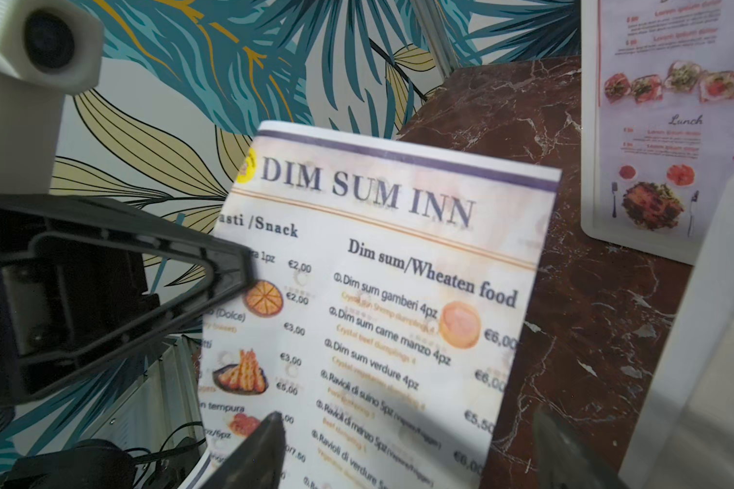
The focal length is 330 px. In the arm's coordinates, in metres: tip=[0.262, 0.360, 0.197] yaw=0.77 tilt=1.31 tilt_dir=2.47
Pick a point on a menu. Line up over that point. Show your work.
Menu: pixel (394, 236)
Where the gripper would land: (447, 457)
Gap right in the picture ≈ 0.006 m, after correcting for the viewing angle (in raw pixels, the point is left of the landing spot)
Gap up in the picture ≈ 0.052 m
Picture right, in the arm's axes = (cos(yaw), sin(yaw)) = (cos(0.77), sin(0.77)) = (0.718, 0.696)
Picture up, in the arm's axes = (-sin(yaw), cos(yaw)) = (-0.696, 0.718)
Move = gap right × picture right + gap up × picture up = 0.006 × (0.718, 0.696) + 0.052 × (-0.696, 0.718) = (-0.032, 0.042) m
New position = tip + move = (0.262, 0.360) + (-0.032, 0.042) = (0.230, 0.402) m
Distance to move = √((-0.032)² + 0.042²) = 0.053 m
Already lined up (within 0.02 m)? 0.053 ≥ 0.02, so no
